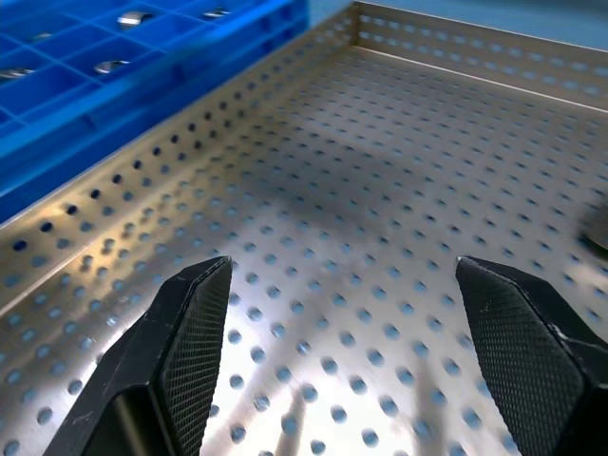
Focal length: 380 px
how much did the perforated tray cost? can't tell from the photo
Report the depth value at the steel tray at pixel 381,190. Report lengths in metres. approx. 0.248 m
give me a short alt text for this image Two black gripper fingers over a shiny perforated metal tray, with a blue divided bin beside it.
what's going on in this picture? a gripper with two black textured fingers is held over a mostly empty metal tray full of small holes, with a blue compartment bin holding some shiny pieces at the upper left and a dark object at the right edge.
